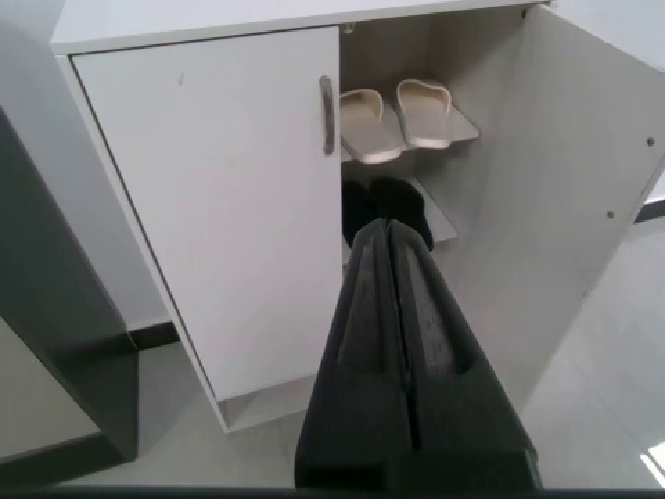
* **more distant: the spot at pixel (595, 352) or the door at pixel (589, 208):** spot at pixel (595, 352)
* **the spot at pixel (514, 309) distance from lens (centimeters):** 70
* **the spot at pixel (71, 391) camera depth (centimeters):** 70
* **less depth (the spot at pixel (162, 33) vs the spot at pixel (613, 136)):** spot at pixel (162, 33)
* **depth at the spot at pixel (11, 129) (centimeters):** 68
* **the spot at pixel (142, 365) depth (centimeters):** 104
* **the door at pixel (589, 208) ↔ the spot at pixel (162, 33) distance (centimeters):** 47
